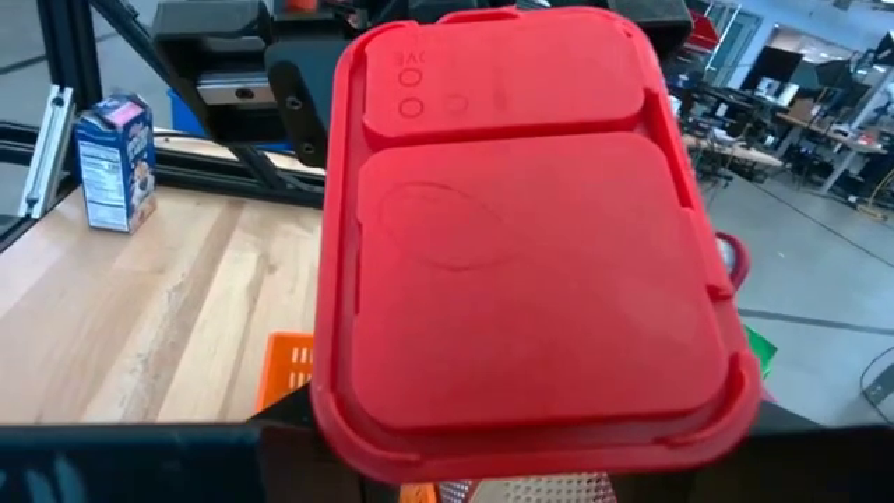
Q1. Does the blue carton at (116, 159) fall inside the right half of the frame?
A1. No

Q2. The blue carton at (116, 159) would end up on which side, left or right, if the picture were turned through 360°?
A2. Left

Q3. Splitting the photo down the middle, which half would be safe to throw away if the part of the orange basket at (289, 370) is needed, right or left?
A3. Right

